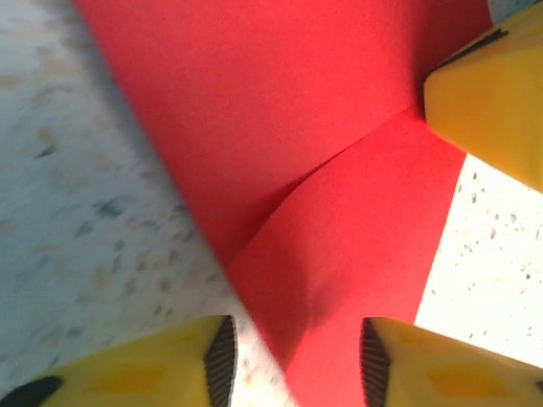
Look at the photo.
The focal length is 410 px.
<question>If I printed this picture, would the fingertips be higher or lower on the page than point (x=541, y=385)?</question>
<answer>Higher.</answer>
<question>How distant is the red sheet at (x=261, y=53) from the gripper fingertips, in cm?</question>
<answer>6.4 cm.</answer>
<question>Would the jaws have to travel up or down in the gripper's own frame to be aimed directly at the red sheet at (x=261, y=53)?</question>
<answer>Up.</answer>
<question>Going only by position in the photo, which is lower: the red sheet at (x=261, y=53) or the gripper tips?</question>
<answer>The gripper tips.</answer>
